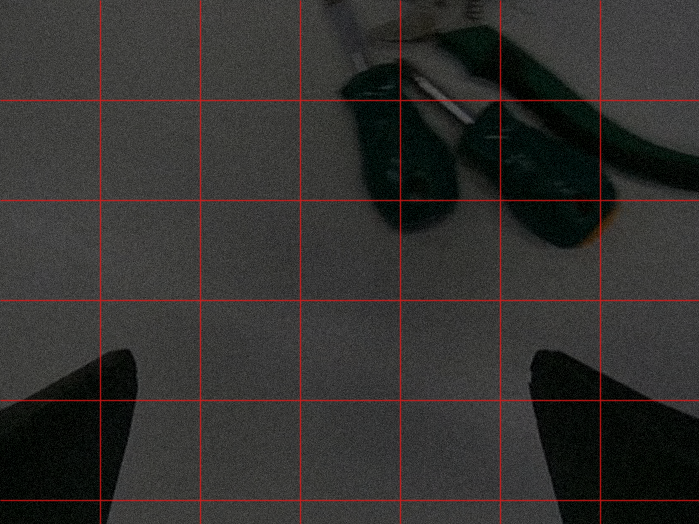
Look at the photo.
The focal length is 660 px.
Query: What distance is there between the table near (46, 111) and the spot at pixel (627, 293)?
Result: 24.3 cm
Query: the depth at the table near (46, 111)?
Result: 26.6 cm
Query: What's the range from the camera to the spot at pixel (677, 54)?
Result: 24.6 cm
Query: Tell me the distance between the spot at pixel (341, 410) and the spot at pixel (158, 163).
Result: 12.5 cm
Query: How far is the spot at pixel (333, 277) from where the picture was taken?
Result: 26.6 cm
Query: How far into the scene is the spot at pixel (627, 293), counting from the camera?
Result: 25.8 cm
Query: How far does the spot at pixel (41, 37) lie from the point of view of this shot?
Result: 26.3 cm
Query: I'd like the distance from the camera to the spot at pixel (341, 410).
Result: 27.3 cm
